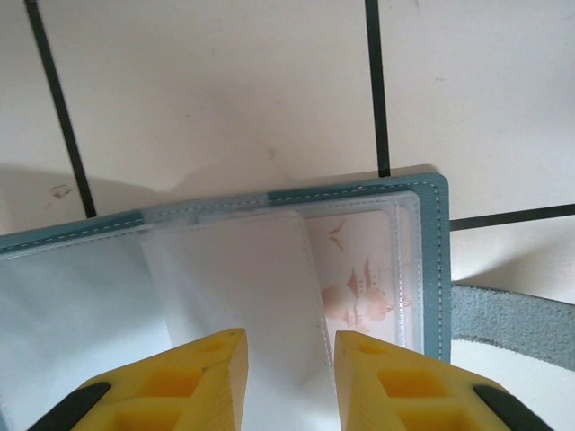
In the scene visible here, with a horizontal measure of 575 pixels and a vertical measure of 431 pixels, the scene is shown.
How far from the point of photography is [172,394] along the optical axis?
0.236 feet

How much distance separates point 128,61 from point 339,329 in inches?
4.32

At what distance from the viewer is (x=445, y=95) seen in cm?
11.1

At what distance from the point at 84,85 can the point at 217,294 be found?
78 millimetres

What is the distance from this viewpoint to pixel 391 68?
4.28 inches

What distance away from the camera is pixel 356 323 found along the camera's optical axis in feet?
0.397

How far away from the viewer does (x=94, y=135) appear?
11.4 centimetres

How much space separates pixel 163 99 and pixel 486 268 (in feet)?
0.406

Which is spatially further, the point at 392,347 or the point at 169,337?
the point at 169,337

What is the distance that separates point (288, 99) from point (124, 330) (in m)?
0.094

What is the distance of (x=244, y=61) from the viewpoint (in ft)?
0.356

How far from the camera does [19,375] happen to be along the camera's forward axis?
12.3 centimetres

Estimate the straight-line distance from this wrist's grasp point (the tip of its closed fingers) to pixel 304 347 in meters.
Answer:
0.031

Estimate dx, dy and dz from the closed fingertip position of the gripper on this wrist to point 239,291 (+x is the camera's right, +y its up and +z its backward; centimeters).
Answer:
(-1.7, 1.0, -2.2)

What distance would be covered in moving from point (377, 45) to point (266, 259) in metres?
0.074

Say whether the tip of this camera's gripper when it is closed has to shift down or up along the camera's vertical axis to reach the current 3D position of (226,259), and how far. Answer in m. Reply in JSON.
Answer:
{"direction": "up", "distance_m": 0.021}

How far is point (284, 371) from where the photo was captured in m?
0.125

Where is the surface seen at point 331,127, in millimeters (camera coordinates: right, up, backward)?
(15, 29, -113)

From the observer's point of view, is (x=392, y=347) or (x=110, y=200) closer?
(x=392, y=347)

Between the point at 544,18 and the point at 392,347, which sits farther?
the point at 544,18

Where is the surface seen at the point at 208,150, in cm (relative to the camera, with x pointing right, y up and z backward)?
(-2.5, 2.2, -11.5)

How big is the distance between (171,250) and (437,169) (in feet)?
0.297

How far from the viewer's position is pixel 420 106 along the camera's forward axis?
4.39 inches

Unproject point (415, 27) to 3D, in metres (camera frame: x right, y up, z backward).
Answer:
(0.039, 0.057, -0.106)

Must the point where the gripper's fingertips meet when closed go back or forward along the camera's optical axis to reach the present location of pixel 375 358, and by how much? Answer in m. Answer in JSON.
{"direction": "back", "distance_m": 0.021}
